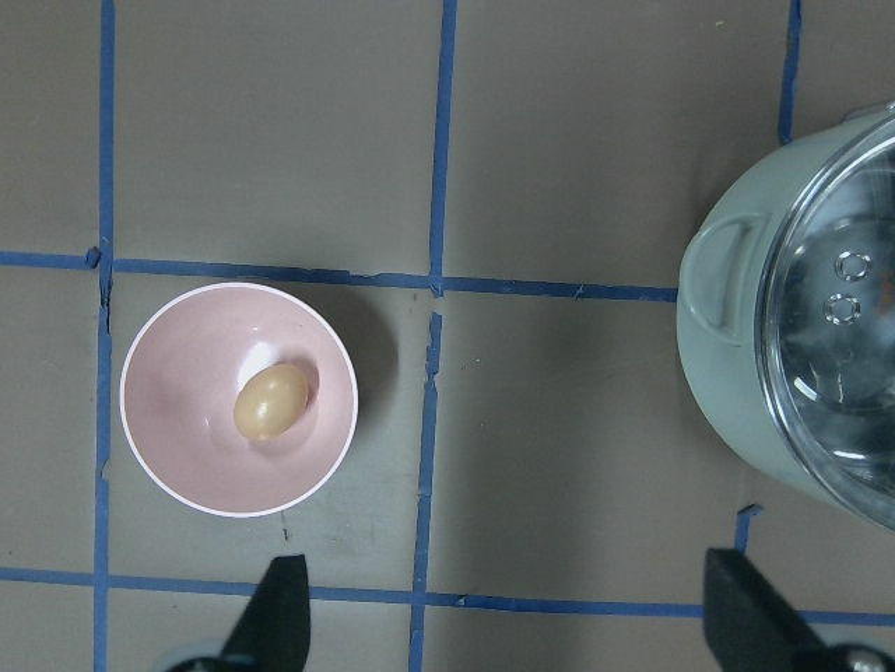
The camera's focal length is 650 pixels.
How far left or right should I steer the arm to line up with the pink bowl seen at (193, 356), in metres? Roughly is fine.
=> Left: 0.19 m
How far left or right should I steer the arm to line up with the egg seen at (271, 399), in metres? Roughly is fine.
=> Left: 0.13 m
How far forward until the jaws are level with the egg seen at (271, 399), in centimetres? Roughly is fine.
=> 28 cm
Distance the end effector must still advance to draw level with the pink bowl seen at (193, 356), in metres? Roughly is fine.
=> 0.30 m
